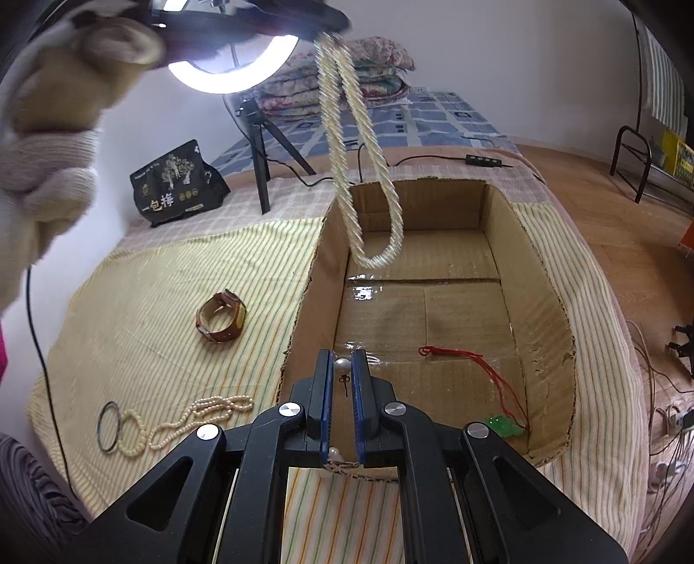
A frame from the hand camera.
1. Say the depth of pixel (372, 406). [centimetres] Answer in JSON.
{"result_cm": 7.7}
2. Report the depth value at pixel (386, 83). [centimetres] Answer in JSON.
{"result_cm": 82.2}
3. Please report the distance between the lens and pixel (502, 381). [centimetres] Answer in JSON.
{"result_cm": 16.3}
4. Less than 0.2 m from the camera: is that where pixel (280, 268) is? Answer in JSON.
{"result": false}
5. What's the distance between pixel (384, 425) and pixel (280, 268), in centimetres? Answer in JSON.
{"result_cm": 25.6}
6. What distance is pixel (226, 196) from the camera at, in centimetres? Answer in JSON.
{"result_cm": 50.8}
